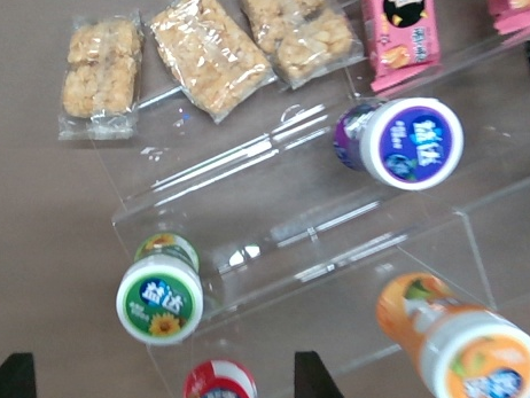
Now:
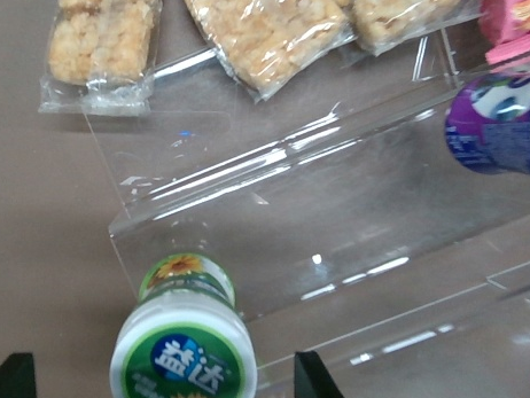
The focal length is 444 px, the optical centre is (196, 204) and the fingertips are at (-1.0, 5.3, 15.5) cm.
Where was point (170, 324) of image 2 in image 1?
[150, 272]
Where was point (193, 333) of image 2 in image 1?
[163, 277]
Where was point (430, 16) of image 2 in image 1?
[329, 61]
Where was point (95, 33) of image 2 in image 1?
[95, 81]
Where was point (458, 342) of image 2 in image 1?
[349, 279]
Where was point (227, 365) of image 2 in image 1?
[184, 295]
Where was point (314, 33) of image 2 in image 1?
[248, 76]
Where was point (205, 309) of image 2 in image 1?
[172, 264]
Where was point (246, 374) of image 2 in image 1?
[195, 300]
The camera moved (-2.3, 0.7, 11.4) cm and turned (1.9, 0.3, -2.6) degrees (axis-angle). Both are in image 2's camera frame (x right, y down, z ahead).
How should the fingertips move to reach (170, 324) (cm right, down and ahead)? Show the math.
Match in image 1: (150, 272)
Lens distortion: small
Without the rotation = (150, 272) rotated by (-1.9, -0.3, 2.6) degrees = (144, 285)
Parallax in y = 285 - 324 = -39 px
Pixels from centre = 285 - 204 = 81 px
Depth = (focal length · move down - pixels from centre · move ahead) / parallax = (444 · 0.7 - 81 · 11.4) / (-39) = (310.8 - 923.4) / (-39) = -612.6 / (-39) = 15.7 cm
Right of the camera = (x - centre x) · depth / focal length = (170 - 196) · 15.7 / 444 = -0.9 cm
Down from the camera = (y - centre y) · depth / focal length = (324 - 204) · 15.7 / 444 = 4.2 cm
From the fingertips = (right, down, depth) - fingertips = (-0.9, 4.2, 15.7) - (-1.0, 5.3, 15.5) = (0.1, -1.1, 0.2) cm
Between the fingers? maybe
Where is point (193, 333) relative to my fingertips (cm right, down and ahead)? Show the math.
Match in image 1: (163, 277)
Lens distortion: small
Without the rotation = (163, 277) rotated by (-1.9, -0.3, 2.6) degrees = (157, 291)
Parallax in y = 291 - 333 = -42 px
Pixels from centre = 291 - 204 = 87 px
Depth = (focal length · move down - pixels from centre · move ahead) / parallax = (444 · 0.7 - 87 · 11.4) / (-42) = (310.8 - 991.8) / (-42) = -681 / (-42) = 16.2 cm
Right of the camera = (x - centre x) · depth / focal length = (193 - 196) · 16.2 / 444 = -0.1 cm
Down from the camera = (y - centre y) · depth / focal length = (333 - 204) · 16.2 / 444 = 4.7 cm
From the fingertips = (right, down, depth) - fingertips = (-0.1, 4.7, 16.2) - (-1.0, 5.3, 15.5) = (0.9, -0.6, 0.7) cm
Between the fingers? maybe
